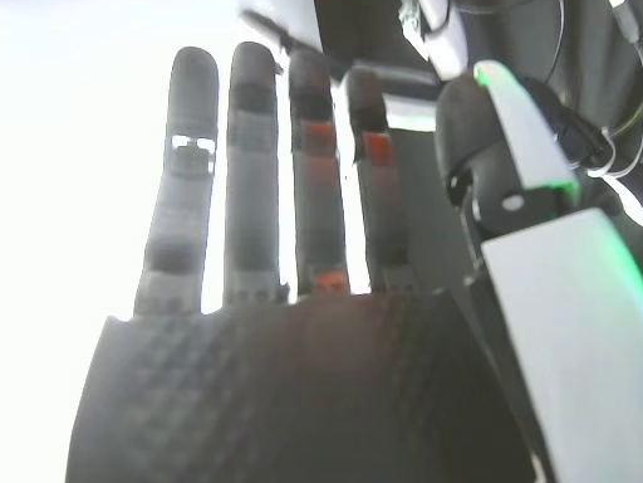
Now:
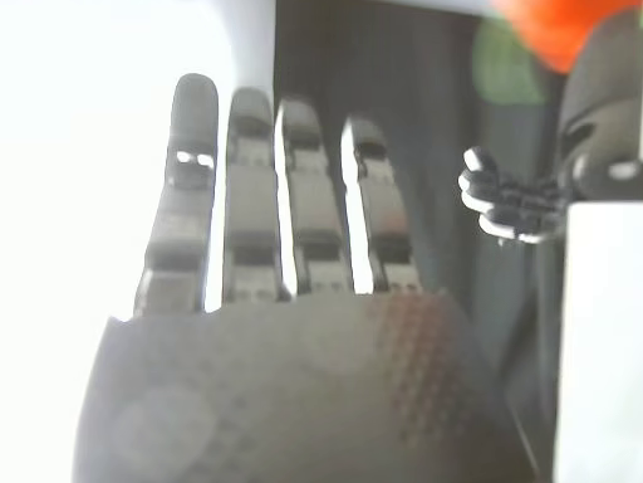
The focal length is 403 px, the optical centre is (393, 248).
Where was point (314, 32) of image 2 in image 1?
[347, 2]
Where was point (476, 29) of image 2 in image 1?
out of view
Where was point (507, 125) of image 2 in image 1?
[531, 32]
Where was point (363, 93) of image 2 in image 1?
[398, 42]
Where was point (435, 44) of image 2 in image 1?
out of view
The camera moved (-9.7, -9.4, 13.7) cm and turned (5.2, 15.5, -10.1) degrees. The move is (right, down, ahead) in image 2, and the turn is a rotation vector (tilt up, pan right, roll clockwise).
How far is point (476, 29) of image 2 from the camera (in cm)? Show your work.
In image 1: out of view, so can't triangulate
Depth by eye: about 74.3 cm
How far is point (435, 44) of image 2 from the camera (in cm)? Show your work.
In image 1: out of view, so can't triangulate
Depth by eye: about 74.7 cm
